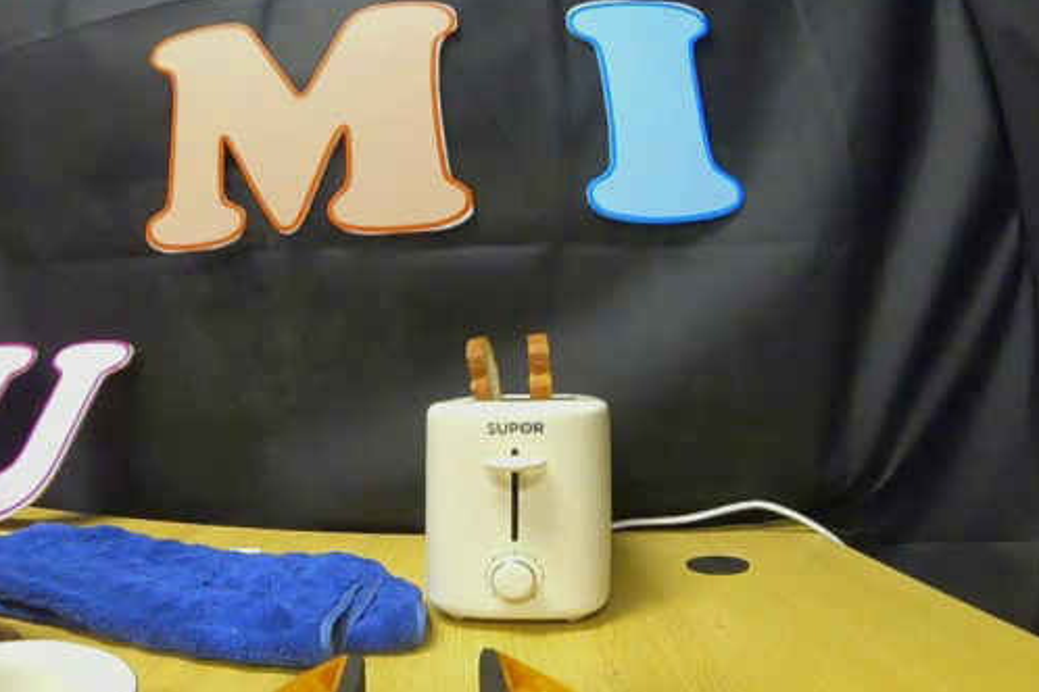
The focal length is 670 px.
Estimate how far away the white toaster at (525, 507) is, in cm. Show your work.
Physical span ≈ 12.5 cm
Opposite edges: (426, 507), (610, 507)
Span in pixels = 610 − 426 = 184 px
Depth = focal length × physical span ÷ span in pixels = 670 × 12.5 ÷ 184 = 45.5 cm
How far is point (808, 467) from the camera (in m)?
0.634
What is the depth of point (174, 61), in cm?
71.8
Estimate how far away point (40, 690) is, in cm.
21.5
